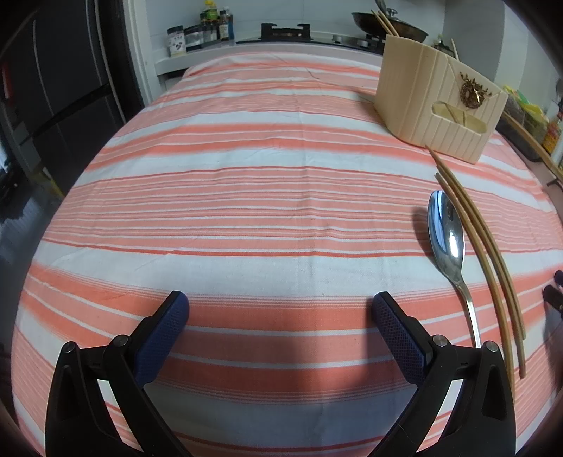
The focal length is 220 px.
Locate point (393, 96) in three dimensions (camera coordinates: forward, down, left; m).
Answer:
(0.198, -0.165, -0.138)

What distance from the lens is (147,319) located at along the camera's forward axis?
0.252ft

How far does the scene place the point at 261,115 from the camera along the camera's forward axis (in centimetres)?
22.9

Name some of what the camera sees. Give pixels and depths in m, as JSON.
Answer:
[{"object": "cloth", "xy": [246, 197], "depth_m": 0.153}, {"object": "steel spoon", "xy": [447, 239], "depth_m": 0.113}]

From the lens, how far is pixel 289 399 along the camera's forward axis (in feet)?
0.261

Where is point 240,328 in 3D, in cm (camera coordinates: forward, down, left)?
(10.1, 4.8, 2.0)

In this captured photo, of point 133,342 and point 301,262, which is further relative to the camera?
point 301,262

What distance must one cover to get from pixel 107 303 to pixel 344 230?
165 millimetres

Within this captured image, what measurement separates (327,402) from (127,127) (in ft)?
1.331

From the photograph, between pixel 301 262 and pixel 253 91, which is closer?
pixel 301 262

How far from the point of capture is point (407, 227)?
0.452 feet

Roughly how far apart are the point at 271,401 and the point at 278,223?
10.4 centimetres

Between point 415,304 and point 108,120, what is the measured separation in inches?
36.64

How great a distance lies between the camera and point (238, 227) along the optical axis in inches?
5.41

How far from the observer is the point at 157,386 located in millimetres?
79

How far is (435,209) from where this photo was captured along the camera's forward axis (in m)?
0.121

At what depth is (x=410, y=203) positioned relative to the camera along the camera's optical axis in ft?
0.497
